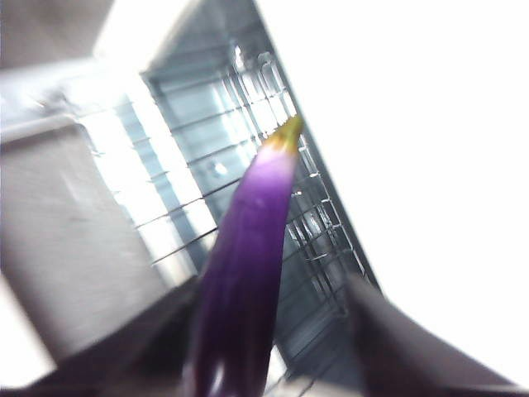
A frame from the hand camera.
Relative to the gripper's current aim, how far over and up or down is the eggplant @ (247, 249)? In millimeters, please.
9mm to the left / 9mm up.
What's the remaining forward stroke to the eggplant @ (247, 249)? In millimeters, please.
9mm.
